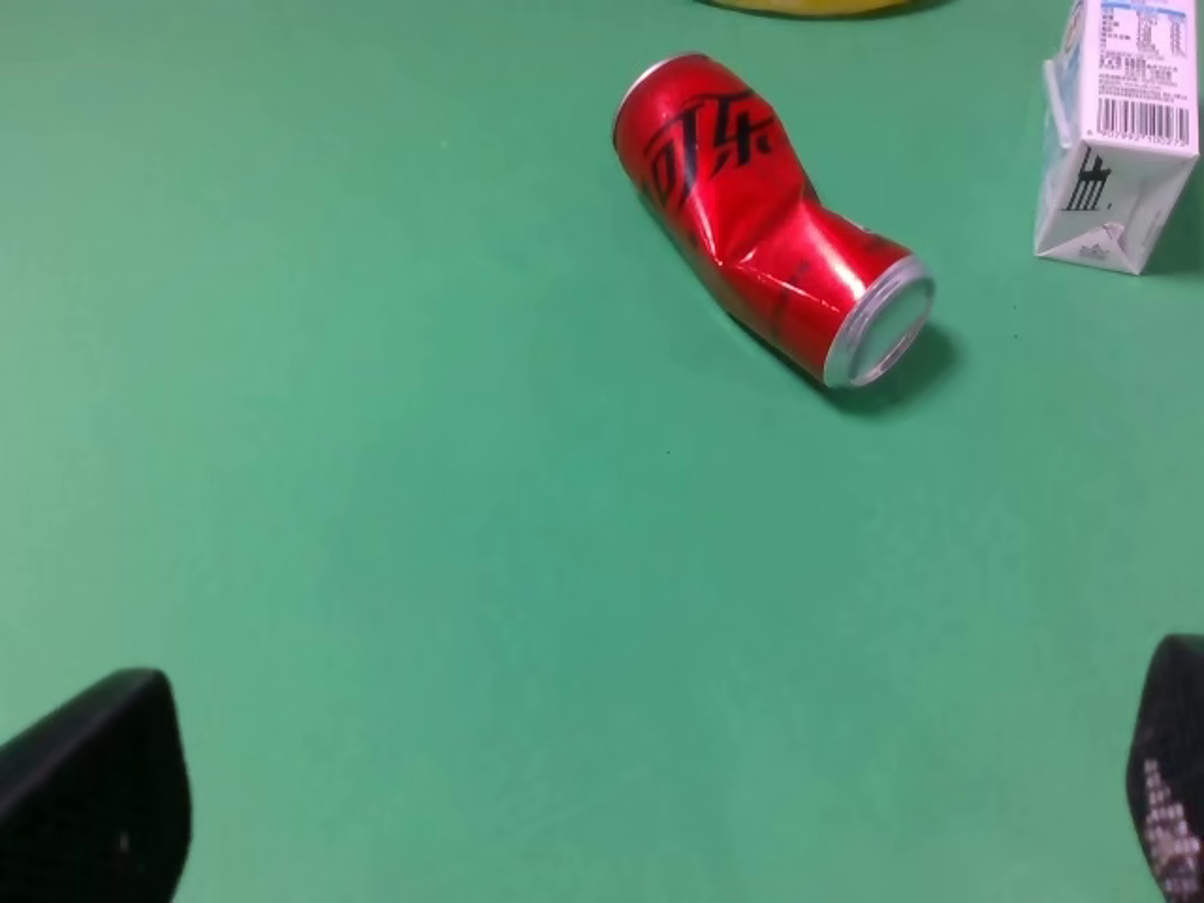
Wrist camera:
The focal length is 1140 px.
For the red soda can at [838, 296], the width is 5cm.
